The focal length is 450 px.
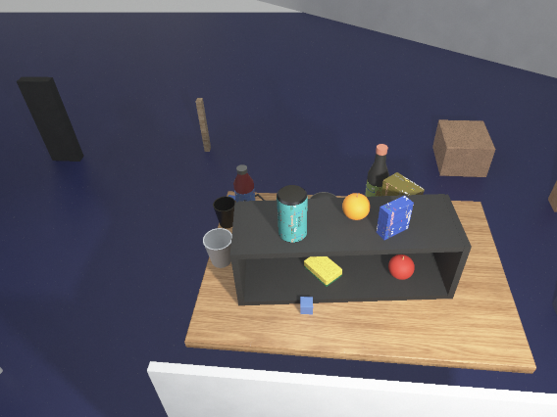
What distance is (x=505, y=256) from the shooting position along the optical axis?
2445 millimetres

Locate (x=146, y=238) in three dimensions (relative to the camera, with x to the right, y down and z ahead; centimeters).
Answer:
(-76.9, 17.4, 265.2)

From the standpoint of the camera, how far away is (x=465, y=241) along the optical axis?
1016 mm

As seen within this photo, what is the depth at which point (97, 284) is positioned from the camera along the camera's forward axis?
241.6cm

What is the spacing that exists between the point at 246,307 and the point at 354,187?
190.6 centimetres

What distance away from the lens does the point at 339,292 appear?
1143 mm

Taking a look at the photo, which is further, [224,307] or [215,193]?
[215,193]

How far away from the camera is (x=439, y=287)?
1.142 metres

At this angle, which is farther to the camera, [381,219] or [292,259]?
[292,259]

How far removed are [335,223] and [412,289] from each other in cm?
26.9

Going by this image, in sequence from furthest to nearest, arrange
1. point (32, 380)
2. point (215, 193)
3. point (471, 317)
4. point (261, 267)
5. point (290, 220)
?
point (215, 193) → point (32, 380) → point (261, 267) → point (471, 317) → point (290, 220)

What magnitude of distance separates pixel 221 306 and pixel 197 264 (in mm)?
1380

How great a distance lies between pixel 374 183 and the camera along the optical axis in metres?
1.280

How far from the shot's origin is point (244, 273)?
3.841 feet

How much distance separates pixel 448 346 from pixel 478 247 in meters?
0.340

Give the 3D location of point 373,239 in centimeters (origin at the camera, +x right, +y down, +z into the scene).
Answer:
(21.5, 7.0, 103.2)

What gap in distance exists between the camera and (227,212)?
1.294 metres
